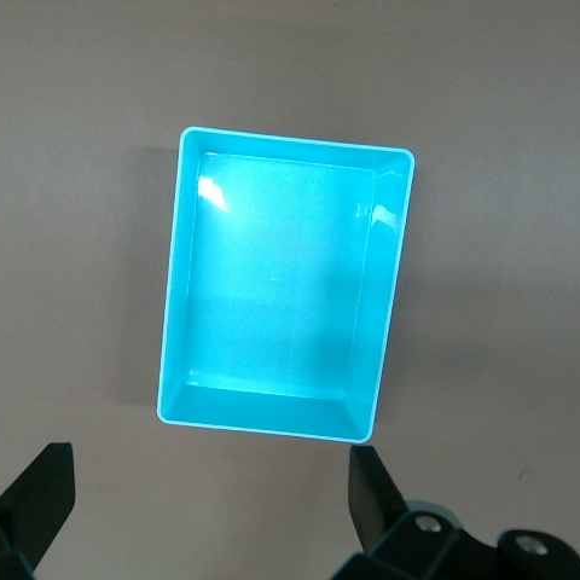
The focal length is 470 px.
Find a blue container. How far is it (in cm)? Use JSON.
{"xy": [289, 226], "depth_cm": 59.0}
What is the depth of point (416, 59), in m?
0.559
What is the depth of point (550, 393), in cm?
62.0
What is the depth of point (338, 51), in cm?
55.8
